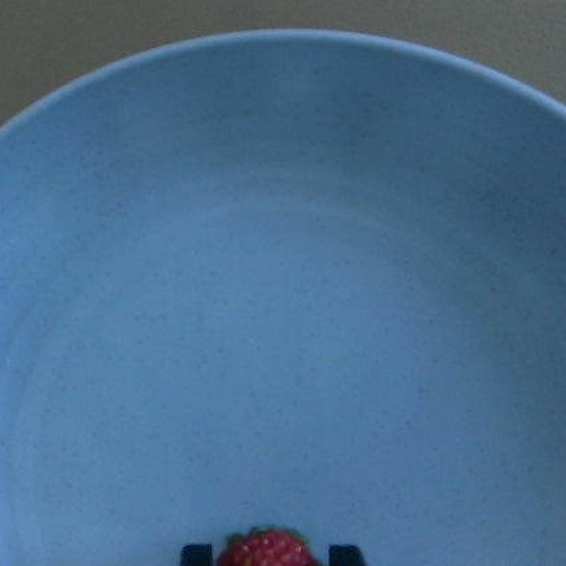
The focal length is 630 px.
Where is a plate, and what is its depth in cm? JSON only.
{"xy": [254, 318], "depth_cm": 17.0}
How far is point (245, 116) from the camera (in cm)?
16.2
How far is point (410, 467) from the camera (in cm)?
16.2
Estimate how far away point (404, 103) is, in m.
0.151
